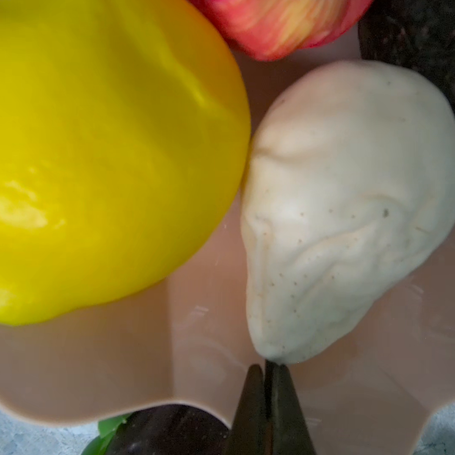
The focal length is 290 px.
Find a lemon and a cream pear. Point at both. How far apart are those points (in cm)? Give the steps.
Lemon: at (68, 144), depth ≈ 4.9 cm
Cream pear: at (346, 214), depth ≈ 6.3 cm
Difference in the image plane ≈ 5.3 cm
Depth difference = 6.3 - 4.9 = 1.4 cm
Straight-line distance = √(difference in the image plane² + depth difference²) = √(5.3² + 1.4²) = 5.5 cm
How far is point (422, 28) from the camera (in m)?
0.079
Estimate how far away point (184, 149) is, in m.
0.057
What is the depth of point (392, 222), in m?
0.064
